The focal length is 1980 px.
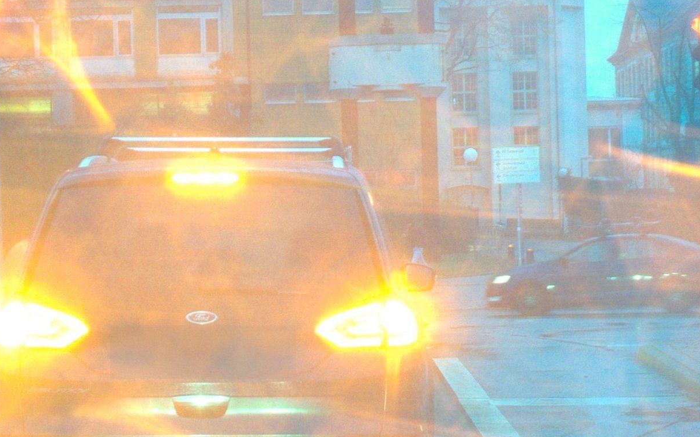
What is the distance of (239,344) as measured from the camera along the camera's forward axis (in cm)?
753

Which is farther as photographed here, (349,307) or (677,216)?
(677,216)

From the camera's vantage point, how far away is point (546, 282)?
15.4m

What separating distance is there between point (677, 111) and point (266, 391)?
843 cm

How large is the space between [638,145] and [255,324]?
831 cm

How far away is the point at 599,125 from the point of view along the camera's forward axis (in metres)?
15.4

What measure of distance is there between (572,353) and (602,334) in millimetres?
275

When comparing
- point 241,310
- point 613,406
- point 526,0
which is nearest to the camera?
point 241,310

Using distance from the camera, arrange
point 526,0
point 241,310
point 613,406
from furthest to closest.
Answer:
point 526,0, point 613,406, point 241,310

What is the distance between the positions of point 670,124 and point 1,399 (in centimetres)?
877

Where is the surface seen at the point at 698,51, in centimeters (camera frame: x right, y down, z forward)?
(270, -129, 1529)

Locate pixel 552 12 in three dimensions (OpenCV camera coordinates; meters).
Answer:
(1.90, -1.92, 18.53)

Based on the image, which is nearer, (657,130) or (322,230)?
(322,230)

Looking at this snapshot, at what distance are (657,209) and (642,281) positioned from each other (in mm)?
573

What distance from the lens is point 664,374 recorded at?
1532cm

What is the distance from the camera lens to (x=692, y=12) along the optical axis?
15.2m

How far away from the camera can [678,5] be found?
15241 mm

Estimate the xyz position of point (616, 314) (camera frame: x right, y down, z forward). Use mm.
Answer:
(2085, 744, 15425)

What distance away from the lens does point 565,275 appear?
611 inches

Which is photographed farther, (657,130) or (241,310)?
(657,130)

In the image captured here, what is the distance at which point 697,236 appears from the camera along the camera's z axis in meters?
15.3

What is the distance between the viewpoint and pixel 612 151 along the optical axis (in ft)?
50.4

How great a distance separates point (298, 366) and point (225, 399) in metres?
0.30
